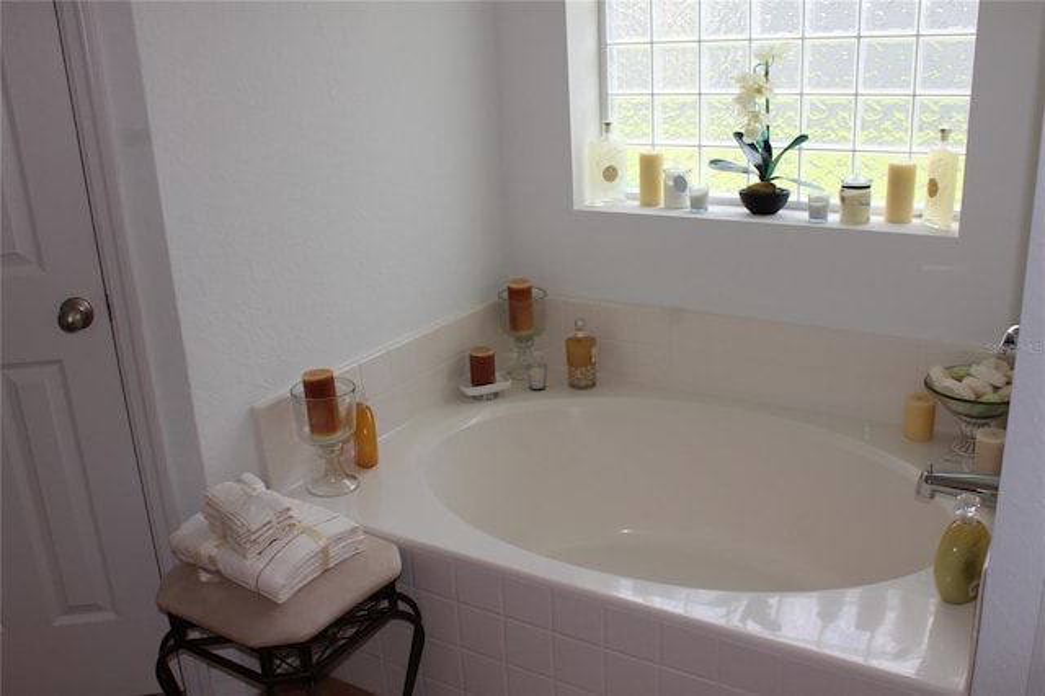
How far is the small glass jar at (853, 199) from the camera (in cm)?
243.2
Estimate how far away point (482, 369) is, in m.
2.771
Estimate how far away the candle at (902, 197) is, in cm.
240.2
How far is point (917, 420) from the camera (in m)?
2.379
